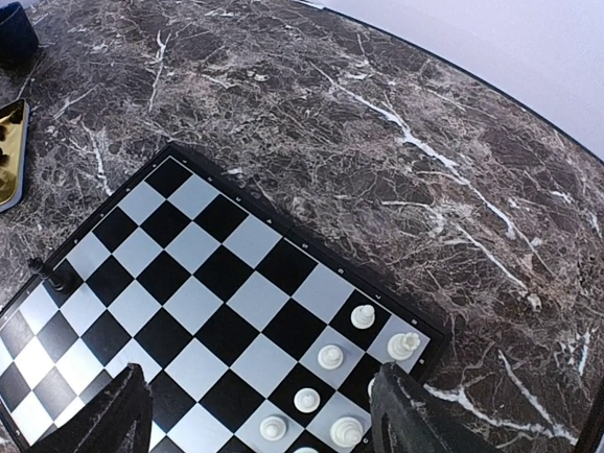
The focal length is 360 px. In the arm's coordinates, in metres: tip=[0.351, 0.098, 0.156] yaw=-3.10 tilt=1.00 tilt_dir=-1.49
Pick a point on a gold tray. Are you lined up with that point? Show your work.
Gold tray: pixel (5, 186)
Going straight down, the gripper lands at: (276, 393)
Gap right in the picture ≈ -0.300 m
Gap up in the picture ≈ 0.188 m
Picture right, in the arm's axes = (cos(yaw), sin(yaw)) = (cos(-3.10), sin(-3.10)) = (-0.999, -0.042)
Picture up, in the arm's axes = (-sin(yaw), cos(yaw)) = (0.042, -0.999)
Move = gap right × picture right + gap up × picture up = -0.300 × (-0.999, -0.042) + 0.188 × (0.042, -0.999) = (0.308, -0.175) m
Goal = tip + move = (0.351, 0.098) + (0.308, -0.175) = (0.659, -0.077) m
Distance to move = √(0.308² + (-0.175)²) = 0.354 m
Lined up (within 0.02 m)? 0.354 ≥ 0.02, so no
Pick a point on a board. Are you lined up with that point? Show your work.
Board: pixel (203, 290)
Going straight down, the gripper lands at: (276, 393)
Gap right in the picture ≈ -0.050 m
Gap up in the picture ≈ 0.071 m
Picture right, in the arm's axes = (cos(yaw), sin(yaw)) = (cos(-3.10), sin(-3.10)) = (-0.999, -0.042)
Picture up, in the arm's axes = (-sin(yaw), cos(yaw)) = (0.042, -0.999)
Move = gap right × picture right + gap up × picture up = -0.050 × (-0.999, -0.042) + 0.071 × (0.042, -0.999) = (0.053, -0.069) m
Goal = tip + move = (0.351, 0.098) + (0.053, -0.069) = (0.404, 0.029) m
Distance to move = √(0.053² + (-0.069)²) = 0.087 m
Lined up (within 0.02 m)? 0.087 ≥ 0.02, so no
